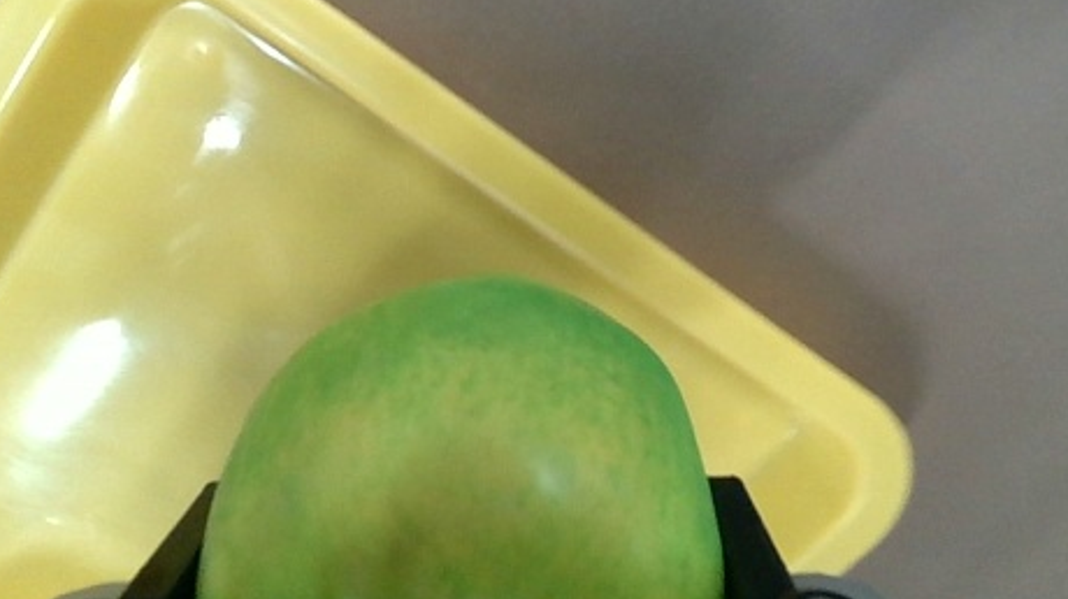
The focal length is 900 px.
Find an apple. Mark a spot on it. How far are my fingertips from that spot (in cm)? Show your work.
Where the fingertips would meet: pixel (475, 507), depth: about 16.4 cm
Apple: pixel (463, 502), depth: about 11.1 cm
Ahead = object depth - fingertip depth = 11.1 - 16.4 = -5.3 cm
Right of the fingertips: about 0.2 cm
Down from the fingertips: about -2.0 cm
Straight-line distance = sqrt(ahead^2 + right^2 + down^2) = sqrt((-5.3)^2 + 0.2^2 + (-2.0)^2) = 5.7 cm
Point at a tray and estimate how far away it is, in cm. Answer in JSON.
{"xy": [138, 224], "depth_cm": 24.0}
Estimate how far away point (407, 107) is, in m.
0.203
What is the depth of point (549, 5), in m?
0.224
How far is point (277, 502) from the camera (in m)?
0.116
